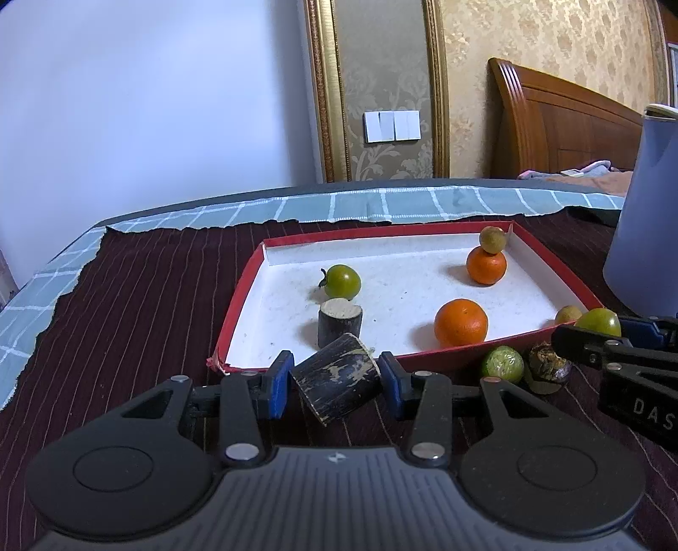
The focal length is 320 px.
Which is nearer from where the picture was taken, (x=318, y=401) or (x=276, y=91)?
(x=318, y=401)

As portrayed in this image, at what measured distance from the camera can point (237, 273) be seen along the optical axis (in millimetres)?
370

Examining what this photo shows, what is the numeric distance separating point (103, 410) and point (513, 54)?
1440 millimetres

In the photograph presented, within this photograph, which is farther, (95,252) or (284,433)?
(95,252)

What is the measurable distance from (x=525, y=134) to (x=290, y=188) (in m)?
0.836

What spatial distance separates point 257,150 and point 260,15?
0.428m

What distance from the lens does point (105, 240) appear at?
1.653 ft

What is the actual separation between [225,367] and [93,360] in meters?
0.192

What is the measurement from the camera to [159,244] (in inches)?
18.70

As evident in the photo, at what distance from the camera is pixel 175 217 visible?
59.6 cm

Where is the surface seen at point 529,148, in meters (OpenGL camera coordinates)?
(0.667, 0.463, -0.880)

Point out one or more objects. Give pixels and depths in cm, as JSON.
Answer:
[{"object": "small green fruit", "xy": [503, 363], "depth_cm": 19.0}, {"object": "dark brown fruit", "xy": [546, 368], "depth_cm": 18.4}, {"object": "striped maroon cloth", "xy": [127, 297], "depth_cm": 35.0}, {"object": "red-rimmed tray", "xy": [237, 314], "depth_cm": 26.4}, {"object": "bed headboard", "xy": [550, 123], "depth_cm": 89.2}]

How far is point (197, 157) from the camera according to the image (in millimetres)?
824

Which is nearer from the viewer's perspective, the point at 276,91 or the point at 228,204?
the point at 228,204

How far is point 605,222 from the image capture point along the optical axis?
40.8 centimetres

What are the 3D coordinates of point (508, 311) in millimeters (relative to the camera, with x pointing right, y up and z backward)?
(162, -28, -267)

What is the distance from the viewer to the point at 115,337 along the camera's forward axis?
28.5 cm

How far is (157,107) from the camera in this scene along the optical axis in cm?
71.0
